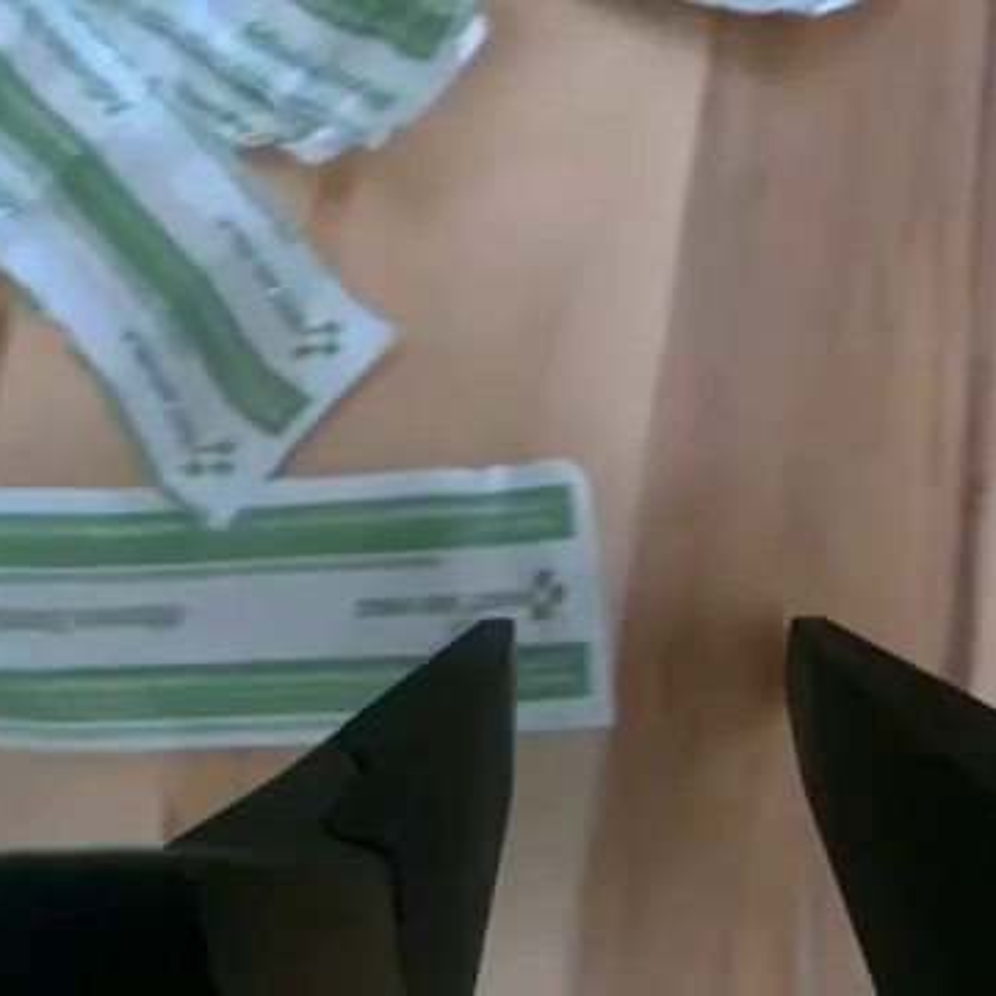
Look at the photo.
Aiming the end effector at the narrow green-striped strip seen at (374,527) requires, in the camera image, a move up.
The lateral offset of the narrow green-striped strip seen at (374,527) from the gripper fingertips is 4 centimeters left.
